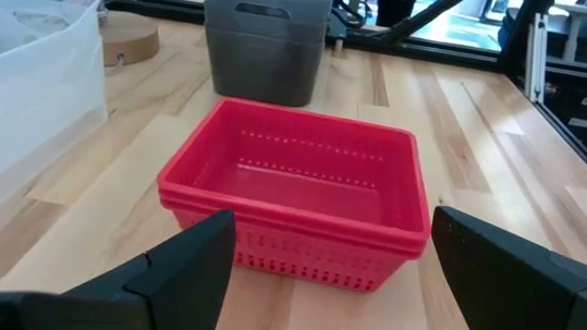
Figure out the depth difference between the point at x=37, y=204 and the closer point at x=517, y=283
about 197 millimeters
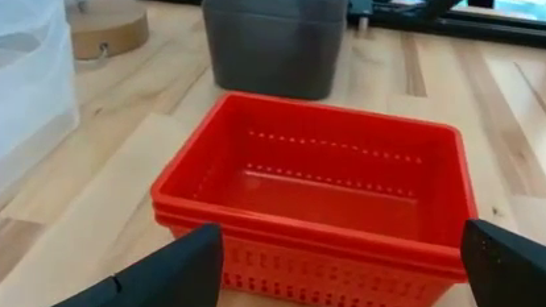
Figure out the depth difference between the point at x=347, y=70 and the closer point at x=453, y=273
about 320 millimeters
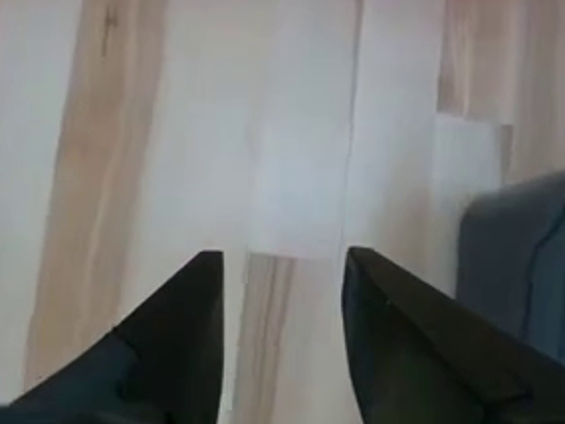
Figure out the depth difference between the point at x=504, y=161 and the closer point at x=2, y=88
about 74 millimeters
